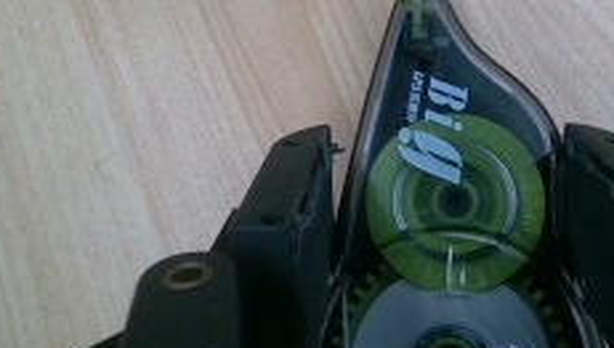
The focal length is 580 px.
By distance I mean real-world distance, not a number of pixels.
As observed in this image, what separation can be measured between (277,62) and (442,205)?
0.060 m

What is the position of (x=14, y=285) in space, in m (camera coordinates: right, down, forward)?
(-0.059, 0.023, 0.132)

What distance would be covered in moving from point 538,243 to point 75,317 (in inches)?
3.67

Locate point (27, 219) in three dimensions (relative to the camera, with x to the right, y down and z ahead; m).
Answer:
(-0.059, 0.009, 0.135)

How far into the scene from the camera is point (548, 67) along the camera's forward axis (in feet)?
0.392

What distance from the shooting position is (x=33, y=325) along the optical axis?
0.129m

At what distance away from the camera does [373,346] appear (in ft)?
0.289

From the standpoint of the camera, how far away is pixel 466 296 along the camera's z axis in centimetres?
8.6

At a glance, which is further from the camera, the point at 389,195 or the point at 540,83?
the point at 540,83

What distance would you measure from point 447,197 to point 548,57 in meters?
0.053

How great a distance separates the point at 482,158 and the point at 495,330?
26 millimetres

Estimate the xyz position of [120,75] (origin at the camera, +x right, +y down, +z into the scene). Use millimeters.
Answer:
(-42, -23, 140)

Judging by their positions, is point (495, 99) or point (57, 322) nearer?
point (495, 99)

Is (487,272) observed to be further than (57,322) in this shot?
No

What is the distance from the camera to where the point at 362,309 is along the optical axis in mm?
89

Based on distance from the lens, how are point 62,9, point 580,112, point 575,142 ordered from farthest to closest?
point 62,9
point 580,112
point 575,142

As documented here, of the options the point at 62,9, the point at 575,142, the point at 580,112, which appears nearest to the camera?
the point at 575,142

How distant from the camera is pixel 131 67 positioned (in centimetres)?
14.0

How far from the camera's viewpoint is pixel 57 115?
0.140 metres

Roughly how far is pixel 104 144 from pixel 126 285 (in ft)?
0.104

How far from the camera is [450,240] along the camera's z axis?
0.088 metres

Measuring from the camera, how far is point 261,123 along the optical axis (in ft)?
0.427

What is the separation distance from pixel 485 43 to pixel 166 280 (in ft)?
0.289
